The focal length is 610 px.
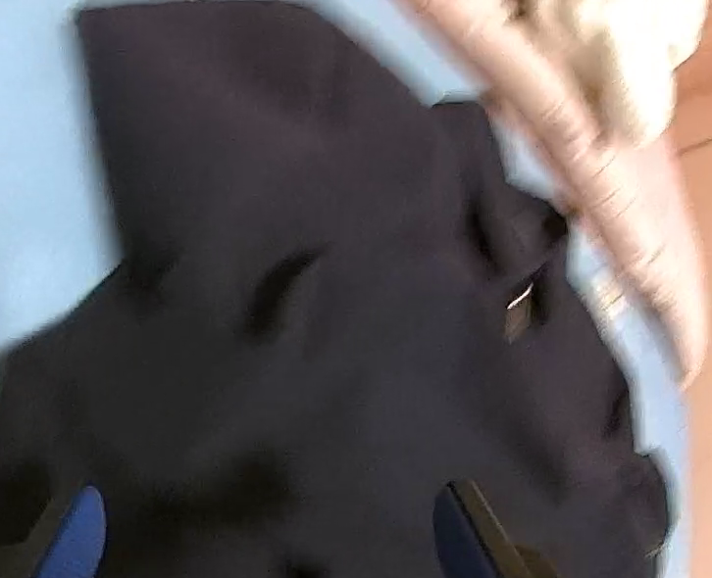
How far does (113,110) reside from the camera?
16.2 cm

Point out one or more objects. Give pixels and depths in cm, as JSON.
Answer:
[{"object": "dark navy garment", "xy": [305, 324], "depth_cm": 18.5}]

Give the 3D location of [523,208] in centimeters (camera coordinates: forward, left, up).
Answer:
(38.6, -11.1, 5.4)

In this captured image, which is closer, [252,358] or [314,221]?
[252,358]

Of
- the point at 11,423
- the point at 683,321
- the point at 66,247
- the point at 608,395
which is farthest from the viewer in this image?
the point at 683,321

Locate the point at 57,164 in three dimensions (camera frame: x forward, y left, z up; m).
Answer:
(0.158, 0.086, 0.038)

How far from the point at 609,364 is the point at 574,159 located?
0.175 m

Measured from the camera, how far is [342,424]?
18.9cm

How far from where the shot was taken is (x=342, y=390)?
19.2cm

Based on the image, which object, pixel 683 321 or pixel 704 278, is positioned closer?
pixel 683 321

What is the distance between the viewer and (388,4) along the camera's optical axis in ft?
1.213

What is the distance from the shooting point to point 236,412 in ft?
0.514

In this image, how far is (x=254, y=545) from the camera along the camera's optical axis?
5.90 inches

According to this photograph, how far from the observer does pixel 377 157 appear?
25.5 centimetres

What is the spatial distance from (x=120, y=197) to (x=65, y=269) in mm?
27

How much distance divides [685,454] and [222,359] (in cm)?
79.4

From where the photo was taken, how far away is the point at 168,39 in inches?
7.32

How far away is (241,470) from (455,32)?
34.8 cm
